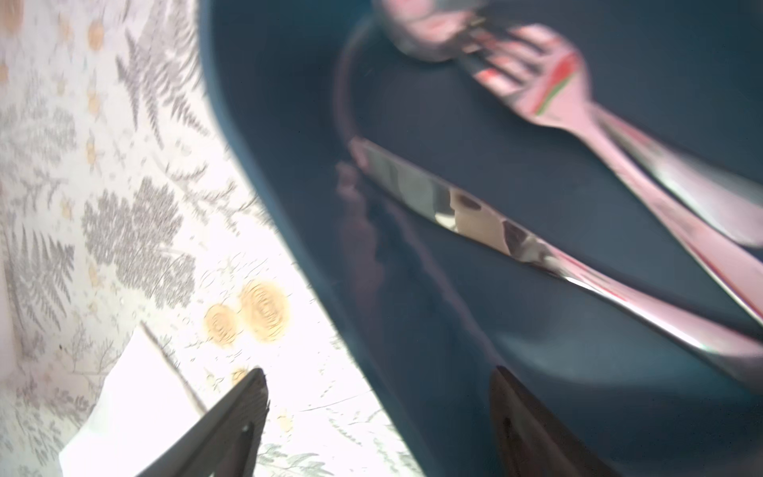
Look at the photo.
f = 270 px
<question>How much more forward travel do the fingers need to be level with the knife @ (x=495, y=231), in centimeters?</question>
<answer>4.1 cm more.</answer>
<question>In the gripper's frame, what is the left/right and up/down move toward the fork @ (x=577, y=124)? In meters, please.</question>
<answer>To center the fork @ (x=577, y=124) on the tool axis, the gripper moves 0.078 m to the right and 0.076 m up.</answer>
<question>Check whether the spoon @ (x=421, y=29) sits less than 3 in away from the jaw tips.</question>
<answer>no</answer>
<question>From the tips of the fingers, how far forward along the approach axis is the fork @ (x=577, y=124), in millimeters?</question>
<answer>46 mm in the pointing direction.</answer>
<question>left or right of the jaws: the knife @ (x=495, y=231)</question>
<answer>The answer is right.</answer>
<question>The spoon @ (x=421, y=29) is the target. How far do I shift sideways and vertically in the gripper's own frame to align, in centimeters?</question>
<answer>The gripper should go 2.0 cm to the right and 10.8 cm up.</answer>
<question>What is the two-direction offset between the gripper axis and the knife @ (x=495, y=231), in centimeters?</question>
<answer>To center the knife @ (x=495, y=231) on the tool axis, the gripper moves 5.2 cm to the right and 3.6 cm up.</answer>
